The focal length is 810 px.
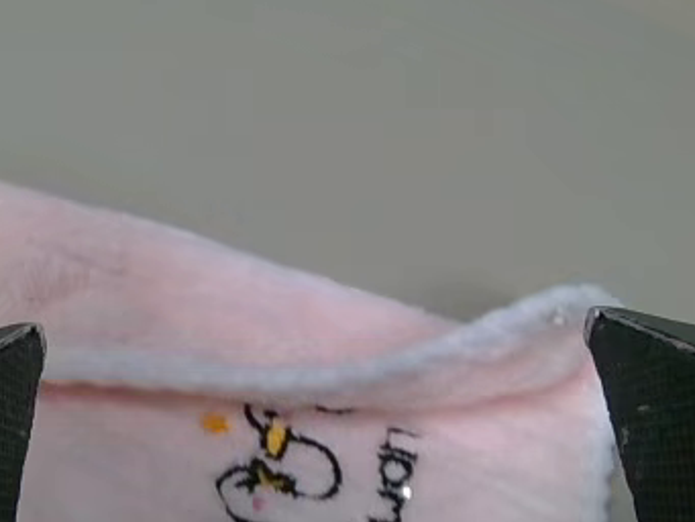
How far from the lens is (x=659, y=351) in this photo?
91mm

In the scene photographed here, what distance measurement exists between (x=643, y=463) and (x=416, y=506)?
0.094 m

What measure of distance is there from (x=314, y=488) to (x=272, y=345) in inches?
1.48

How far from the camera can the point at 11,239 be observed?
0.200 m

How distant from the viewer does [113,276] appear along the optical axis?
201mm

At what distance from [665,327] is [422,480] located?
10.1 cm

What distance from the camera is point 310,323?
204 mm

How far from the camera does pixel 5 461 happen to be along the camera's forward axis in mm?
85

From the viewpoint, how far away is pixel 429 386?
0.193 m

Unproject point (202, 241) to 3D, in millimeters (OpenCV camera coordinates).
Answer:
(-38, -5, 210)

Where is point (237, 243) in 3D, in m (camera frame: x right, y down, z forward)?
(-0.033, -0.005, 0.237)

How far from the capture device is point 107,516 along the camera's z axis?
166 mm

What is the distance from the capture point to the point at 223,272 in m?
0.207

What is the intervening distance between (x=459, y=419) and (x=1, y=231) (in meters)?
0.125

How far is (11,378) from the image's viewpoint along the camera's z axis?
3.50 inches

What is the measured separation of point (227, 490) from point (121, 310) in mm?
54

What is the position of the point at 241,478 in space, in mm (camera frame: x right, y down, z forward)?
(-24, 48, 177)
